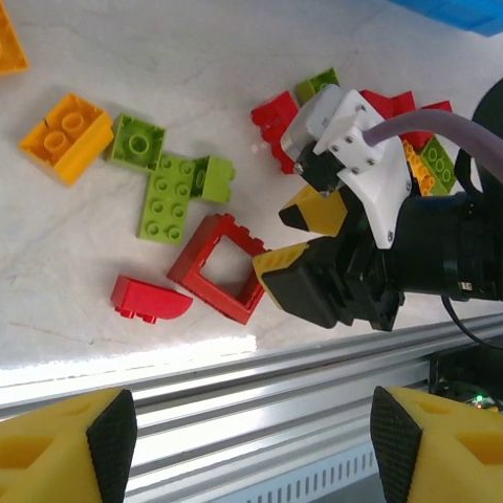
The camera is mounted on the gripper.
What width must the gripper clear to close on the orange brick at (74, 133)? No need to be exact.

Around 0.05m, I'd say.

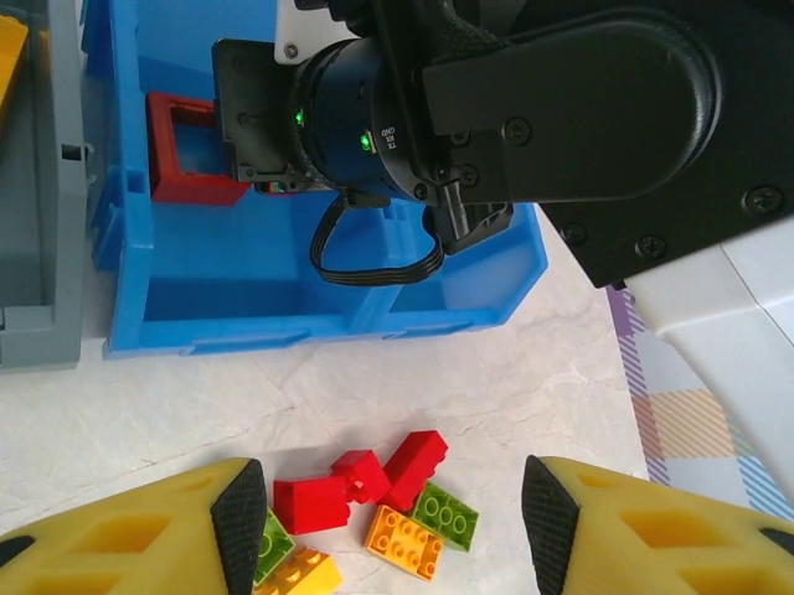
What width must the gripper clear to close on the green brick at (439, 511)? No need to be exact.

Around 0.03m, I'd say.

